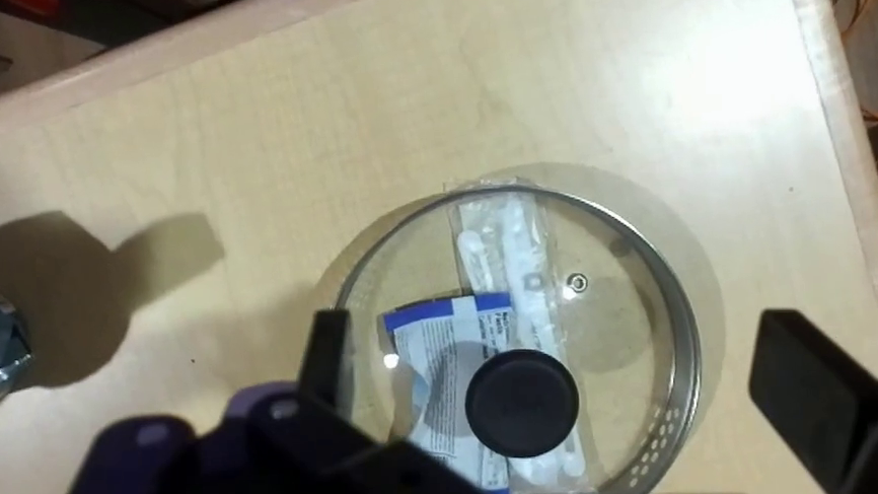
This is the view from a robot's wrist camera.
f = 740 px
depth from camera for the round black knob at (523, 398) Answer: Estimated at 13.9 inches.
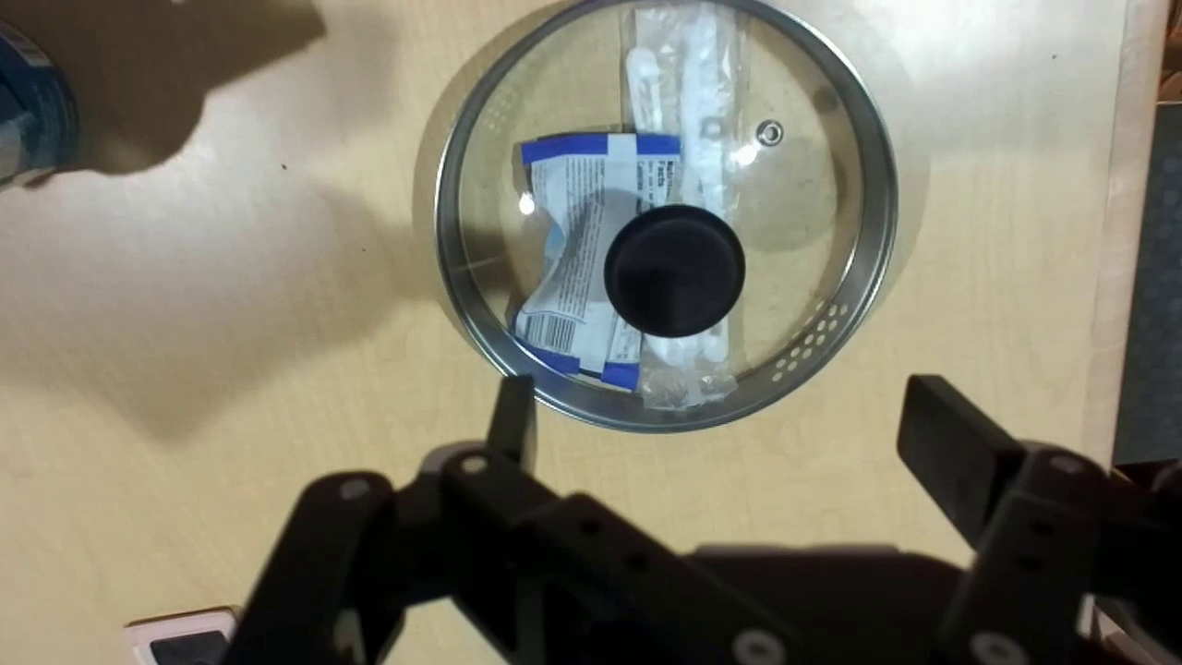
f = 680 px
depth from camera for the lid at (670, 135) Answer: Estimated at 12.1 inches.
